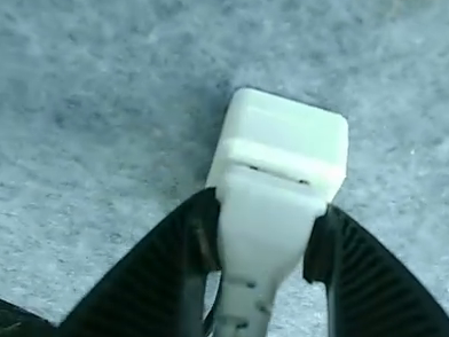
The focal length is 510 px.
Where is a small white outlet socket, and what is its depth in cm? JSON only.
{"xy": [280, 136], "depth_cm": 11.1}
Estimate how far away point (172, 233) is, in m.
0.108
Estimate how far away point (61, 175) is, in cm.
14.9
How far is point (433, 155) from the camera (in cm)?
12.7
